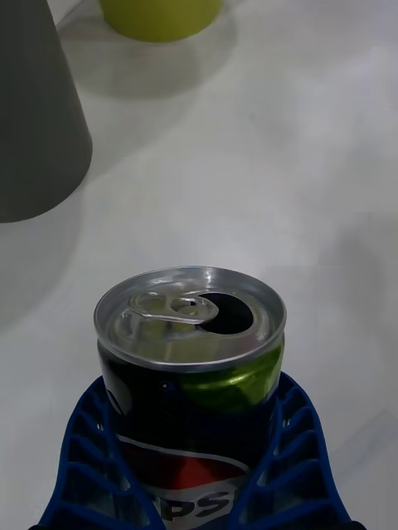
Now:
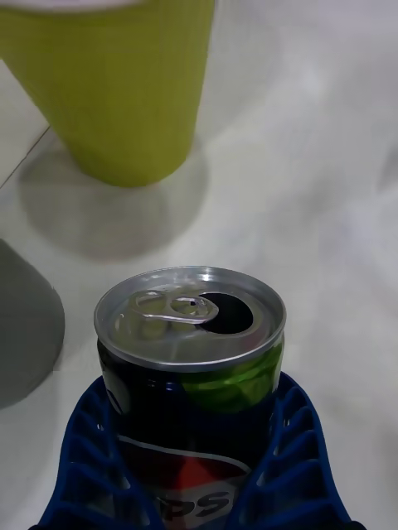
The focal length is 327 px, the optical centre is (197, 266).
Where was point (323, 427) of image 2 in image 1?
[368, 241]
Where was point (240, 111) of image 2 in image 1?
out of view
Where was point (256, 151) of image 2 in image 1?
[286, 10]
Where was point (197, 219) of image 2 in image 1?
[227, 64]
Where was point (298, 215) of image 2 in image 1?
[331, 59]
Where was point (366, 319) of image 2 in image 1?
out of view
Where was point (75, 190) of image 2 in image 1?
[106, 45]
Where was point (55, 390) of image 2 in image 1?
[80, 204]
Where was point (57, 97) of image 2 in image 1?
out of view
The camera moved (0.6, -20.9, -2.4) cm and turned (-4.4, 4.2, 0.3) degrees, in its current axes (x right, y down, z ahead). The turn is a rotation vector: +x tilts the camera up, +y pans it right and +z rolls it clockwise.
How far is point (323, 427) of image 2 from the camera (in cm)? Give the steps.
In image 1: (368, 241)
Lens distortion: small
Corrected for the turn = (368, 241) rotated by (4.4, -4.2, -0.3) degrees = (340, 216)
Shift in y = 216 - 427 = -211 px
Pixels from centre = 216 - 266 = -50 px
Depth = (focal length × move down - pixels from centre × move ahead) / shift = (327 × (-20.9) - (-50) × (-2.4)) / (-211) = (-6834.3 - 120) / (-211) = -6954.3 / (-211) = 33.0 cm
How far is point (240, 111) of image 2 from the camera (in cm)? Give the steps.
In image 1: out of view, so can't triangulate
Estimated depth ≈ 43.0 cm
